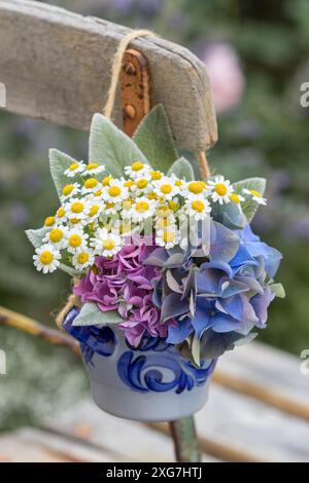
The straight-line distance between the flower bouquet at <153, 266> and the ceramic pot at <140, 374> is 3.8 inches.
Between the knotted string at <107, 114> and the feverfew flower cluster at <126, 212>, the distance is 4.6 inches.
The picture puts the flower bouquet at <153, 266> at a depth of 41.0 inches.
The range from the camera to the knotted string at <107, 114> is 44.1 inches.
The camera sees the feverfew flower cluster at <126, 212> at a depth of 40.7 inches.
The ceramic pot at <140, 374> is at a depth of 42.8 inches.
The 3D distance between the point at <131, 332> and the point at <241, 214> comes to 4.7 inches.
